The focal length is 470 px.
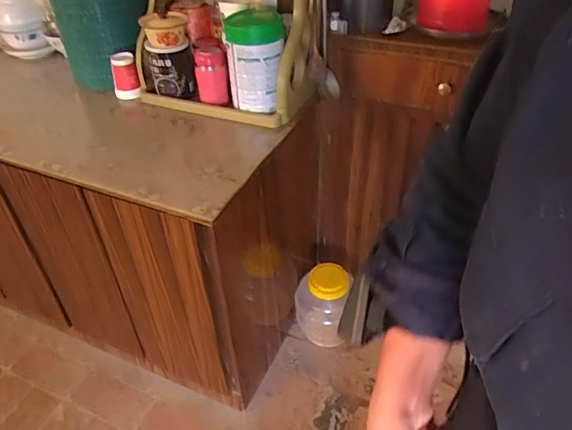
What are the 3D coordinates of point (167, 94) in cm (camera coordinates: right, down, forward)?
(-27.4, -27.9, 109.2)

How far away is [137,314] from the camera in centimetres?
115.2

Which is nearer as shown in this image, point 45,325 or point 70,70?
point 70,70

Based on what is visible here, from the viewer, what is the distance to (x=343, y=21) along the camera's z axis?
1130 mm

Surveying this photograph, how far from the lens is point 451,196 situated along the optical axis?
379 millimetres

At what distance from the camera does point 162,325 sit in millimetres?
1127

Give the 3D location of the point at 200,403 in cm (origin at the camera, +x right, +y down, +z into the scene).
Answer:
(-23.6, 51.9, 129.6)

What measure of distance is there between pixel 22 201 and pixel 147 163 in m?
0.367

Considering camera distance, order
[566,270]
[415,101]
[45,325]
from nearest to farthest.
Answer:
[566,270], [415,101], [45,325]

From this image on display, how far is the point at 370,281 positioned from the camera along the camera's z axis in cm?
42.7

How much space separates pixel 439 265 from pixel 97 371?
1.281 m

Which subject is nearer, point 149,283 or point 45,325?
point 149,283

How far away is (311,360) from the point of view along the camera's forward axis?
4.558ft

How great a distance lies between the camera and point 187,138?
0.987 meters

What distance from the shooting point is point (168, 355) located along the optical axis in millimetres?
1194

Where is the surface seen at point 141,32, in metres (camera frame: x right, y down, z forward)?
(-0.310, -0.390, 1.008)

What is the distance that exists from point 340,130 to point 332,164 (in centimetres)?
11.5

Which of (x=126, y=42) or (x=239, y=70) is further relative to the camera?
(x=126, y=42)

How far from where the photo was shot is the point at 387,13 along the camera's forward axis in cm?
119.9

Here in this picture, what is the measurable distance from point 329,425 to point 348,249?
1.648 ft

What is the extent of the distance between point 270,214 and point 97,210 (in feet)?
1.671

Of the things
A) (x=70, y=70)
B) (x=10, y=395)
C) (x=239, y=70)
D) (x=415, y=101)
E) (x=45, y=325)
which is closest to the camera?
(x=239, y=70)

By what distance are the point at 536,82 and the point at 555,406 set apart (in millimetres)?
135
